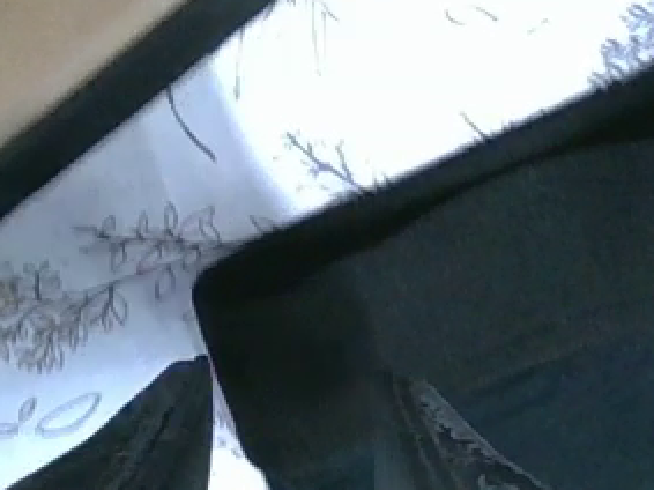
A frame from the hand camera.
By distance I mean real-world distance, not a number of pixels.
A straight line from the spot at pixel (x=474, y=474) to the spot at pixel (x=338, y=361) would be 7 centimetres long.
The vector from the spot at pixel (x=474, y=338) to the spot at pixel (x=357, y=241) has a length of 3 centimetres.
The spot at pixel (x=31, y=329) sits 15 centimetres from the camera.
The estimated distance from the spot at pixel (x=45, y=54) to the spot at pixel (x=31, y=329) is 7 centimetres.
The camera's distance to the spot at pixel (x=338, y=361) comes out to 16 centimetres.
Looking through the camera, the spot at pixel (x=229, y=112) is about 14 centimetres away.
